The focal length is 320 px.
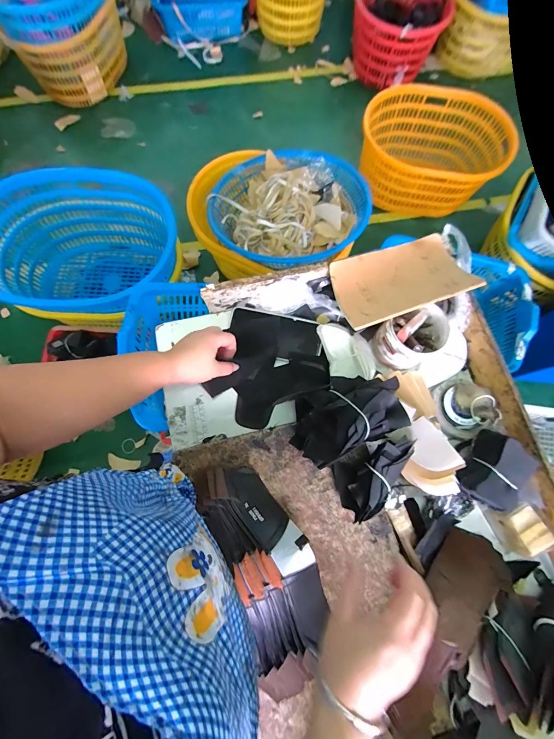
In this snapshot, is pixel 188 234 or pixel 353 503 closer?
pixel 353 503

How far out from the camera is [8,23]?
1304 millimetres

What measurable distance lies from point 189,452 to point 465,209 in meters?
1.724

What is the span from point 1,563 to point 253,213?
1173mm

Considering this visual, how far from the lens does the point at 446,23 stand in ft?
4.595

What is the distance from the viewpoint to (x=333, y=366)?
535 mm

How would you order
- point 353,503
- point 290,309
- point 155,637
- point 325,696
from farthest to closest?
1. point 290,309
2. point 353,503
3. point 325,696
4. point 155,637

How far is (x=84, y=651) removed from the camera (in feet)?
0.487

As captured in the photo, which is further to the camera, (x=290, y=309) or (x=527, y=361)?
(x=527, y=361)

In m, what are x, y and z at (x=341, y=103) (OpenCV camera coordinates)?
(0.322, -1.333, 1.597)

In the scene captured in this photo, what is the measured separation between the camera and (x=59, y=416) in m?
0.341

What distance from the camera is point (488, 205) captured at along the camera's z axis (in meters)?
1.494

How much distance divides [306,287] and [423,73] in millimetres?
1937

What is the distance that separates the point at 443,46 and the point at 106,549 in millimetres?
2362

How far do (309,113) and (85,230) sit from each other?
1225mm

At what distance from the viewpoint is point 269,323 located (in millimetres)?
555

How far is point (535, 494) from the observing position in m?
0.471

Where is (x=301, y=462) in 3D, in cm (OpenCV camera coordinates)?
(3.8, 14.3, 49.2)

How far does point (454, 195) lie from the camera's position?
4.427 ft

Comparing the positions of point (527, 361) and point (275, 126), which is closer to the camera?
point (527, 361)

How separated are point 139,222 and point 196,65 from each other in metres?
1.118

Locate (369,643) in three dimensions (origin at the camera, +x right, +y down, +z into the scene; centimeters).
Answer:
(7.7, 22.8, 26.5)

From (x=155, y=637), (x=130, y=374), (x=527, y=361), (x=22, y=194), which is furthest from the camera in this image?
(x=527, y=361)
